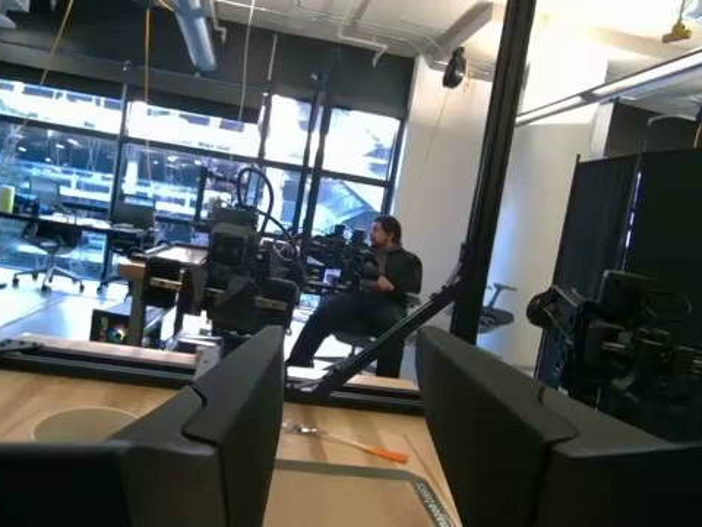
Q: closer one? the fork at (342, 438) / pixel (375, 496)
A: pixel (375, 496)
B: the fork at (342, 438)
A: A: pixel (375, 496)
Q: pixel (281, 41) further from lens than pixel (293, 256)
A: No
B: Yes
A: B: Yes
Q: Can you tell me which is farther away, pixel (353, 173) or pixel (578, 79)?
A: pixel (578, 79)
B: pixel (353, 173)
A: B: pixel (353, 173)
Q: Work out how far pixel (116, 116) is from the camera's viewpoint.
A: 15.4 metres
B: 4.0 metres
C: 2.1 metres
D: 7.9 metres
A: B: 4.0 metres
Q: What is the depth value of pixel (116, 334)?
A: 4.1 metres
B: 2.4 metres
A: B: 2.4 metres
